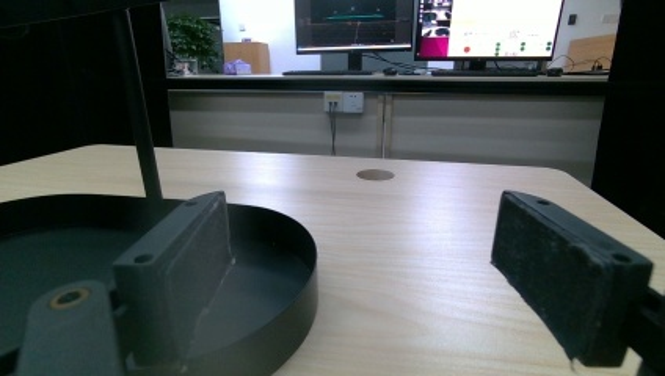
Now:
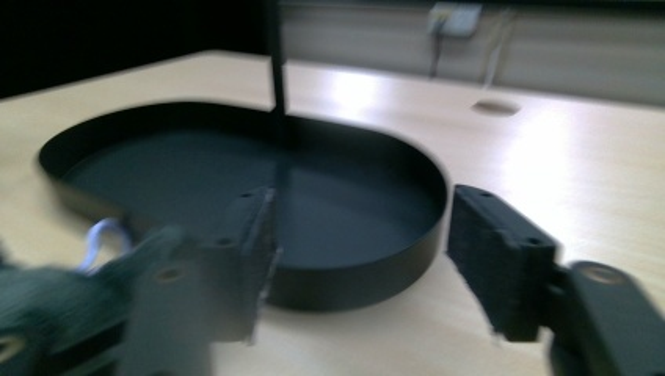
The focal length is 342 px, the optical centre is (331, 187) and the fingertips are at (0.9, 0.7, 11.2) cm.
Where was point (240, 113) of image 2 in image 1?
[118, 201]
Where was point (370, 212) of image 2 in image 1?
[248, 288]
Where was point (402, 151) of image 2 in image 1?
[275, 222]
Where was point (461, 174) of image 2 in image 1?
[344, 238]
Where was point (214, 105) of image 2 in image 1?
[88, 196]
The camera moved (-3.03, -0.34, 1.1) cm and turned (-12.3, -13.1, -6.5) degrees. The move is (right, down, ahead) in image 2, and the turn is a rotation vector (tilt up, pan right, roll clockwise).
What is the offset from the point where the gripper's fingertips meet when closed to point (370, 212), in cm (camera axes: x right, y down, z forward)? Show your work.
Same point in image 1: (248, 288)
Lens distortion: small
Without the rotation = (248, 288) rotated by (12.3, 13.1, 6.5) degrees = (323, 205)
Shift in x = 323 − 370 = -47 px
Pixels from centre = 323 − 331 = -8 px
Depth = (focal length × move right − pixels from centre × move ahead) / shift = (342 × (-3.03) − (-8) × 1.1) / (-47) = (-1036.26 − (-8.8)) / (-47) = -1027.46 / (-47) = 21.9 cm
Right of the camera = (x − centre x) × depth / focal length = (370 − 331) × 21.9 / 342 = 2.5 cm
Down from the camera = (y − centre y) × depth / focal length = (212 − 187) × 21.9 / 342 = 1.6 cm
From the fingertips = (right, down, depth) − fingertips = (2.5, 1.6, 21.9) − (0.9, 0.7, 11.2) = (1.6, 0.9, 10.7) cm
Between the fingers? no
